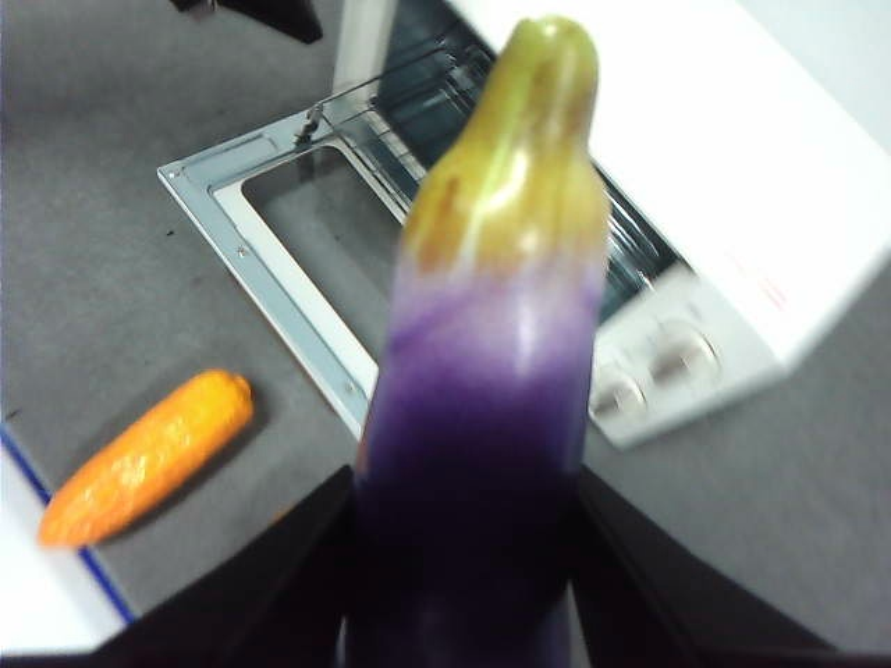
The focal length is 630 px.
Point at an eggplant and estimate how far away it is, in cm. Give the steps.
Position in the image: (468, 462)
Edge pixels: (389, 335), (590, 355)
Size in pixels = sqrt((590 - 389)^2 + (355 - 335)^2) = 202 px
Physical size: about 3.1 cm
Distance from the camera = focal length * physical size / size in pixels = 630 * 3.1 / 202 = 9.7 cm
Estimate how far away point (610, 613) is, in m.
0.087
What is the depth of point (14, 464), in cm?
38.0
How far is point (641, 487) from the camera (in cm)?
50.3
